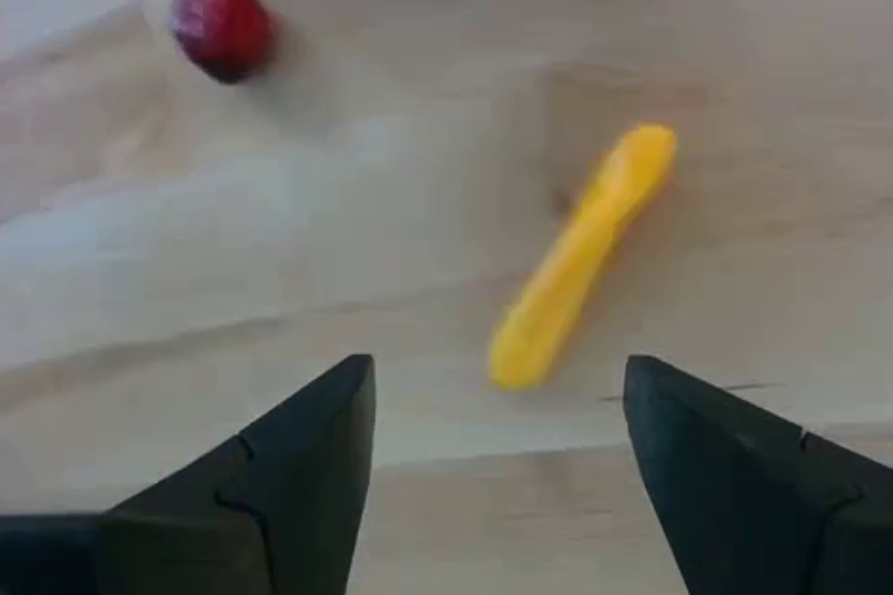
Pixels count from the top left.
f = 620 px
With sorted(objs, key=lambda o: -o.x), would the dark red berry appear after or before a detection at the image's centre column?
Answer:
After
If the gripper moves right in the camera's view, relative to the dark red berry is it heading toward it or away from it?
Answer:
Away from it
